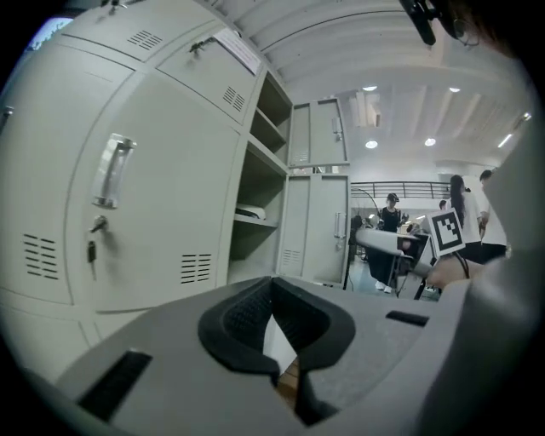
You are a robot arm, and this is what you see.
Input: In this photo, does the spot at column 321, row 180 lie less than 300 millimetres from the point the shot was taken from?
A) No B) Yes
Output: A
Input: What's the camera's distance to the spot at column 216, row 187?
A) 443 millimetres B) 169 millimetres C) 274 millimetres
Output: C
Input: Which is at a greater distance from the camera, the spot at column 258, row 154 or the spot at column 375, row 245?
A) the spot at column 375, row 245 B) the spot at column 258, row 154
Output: B
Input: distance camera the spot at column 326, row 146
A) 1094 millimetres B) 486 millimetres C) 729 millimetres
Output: B
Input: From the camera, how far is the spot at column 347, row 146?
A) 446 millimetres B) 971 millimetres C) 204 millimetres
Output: A
